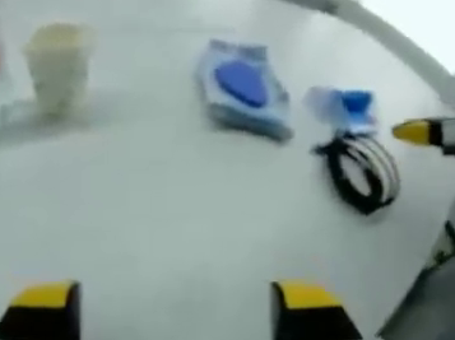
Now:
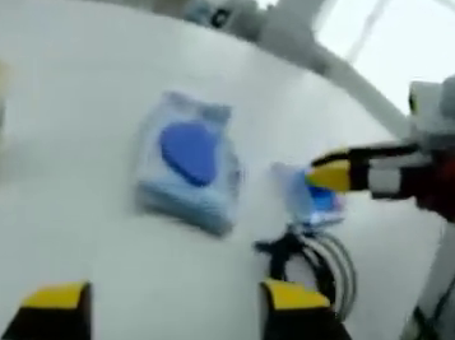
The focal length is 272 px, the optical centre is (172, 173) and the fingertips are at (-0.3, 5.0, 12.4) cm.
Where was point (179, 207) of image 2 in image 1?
[248, 121]
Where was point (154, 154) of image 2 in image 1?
[216, 86]
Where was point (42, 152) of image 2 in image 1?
[121, 98]
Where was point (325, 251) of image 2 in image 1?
[367, 150]
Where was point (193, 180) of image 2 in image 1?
[251, 103]
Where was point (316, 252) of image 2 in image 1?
[360, 152]
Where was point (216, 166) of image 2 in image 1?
[266, 91]
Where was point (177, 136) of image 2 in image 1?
[228, 72]
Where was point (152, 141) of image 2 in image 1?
[210, 77]
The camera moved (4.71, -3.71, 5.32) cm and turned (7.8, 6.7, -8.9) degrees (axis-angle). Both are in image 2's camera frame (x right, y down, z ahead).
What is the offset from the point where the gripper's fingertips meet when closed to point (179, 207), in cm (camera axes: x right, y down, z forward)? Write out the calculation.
Match in image 1: (248, 121)
Lens distortion: too large to triangulate
Depth ≈ 24.2 cm
Right of the camera = (x - centre x) * depth / focal length = (179 - 172) * 24.2 / 272 = 0.6 cm
Down from the camera = (y - centre y) * depth / focal length = (207 - 173) * 24.2 / 272 = 3.0 cm
Offset = (right, down, depth) - fingertips = (0.6, 3.0, 24.2) - (-0.3, 5.0, 12.4) = (0.9, -2.0, 11.8) cm
Between the fingers? no
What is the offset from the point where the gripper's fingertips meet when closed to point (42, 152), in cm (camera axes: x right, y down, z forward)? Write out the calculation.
Match in image 1: (121, 98)
Lens distortion: too large to triangulate
Depth ≈ 24.4 cm
Right of the camera ≈ -12.7 cm
Down from the camera ≈ -2.1 cm
Offset = (right, down, depth) - fingertips = (-12.7, -2.1, 24.4) - (-0.3, 5.0, 12.4) = (-12.4, -7.1, 12.0) cm
Between the fingers? no
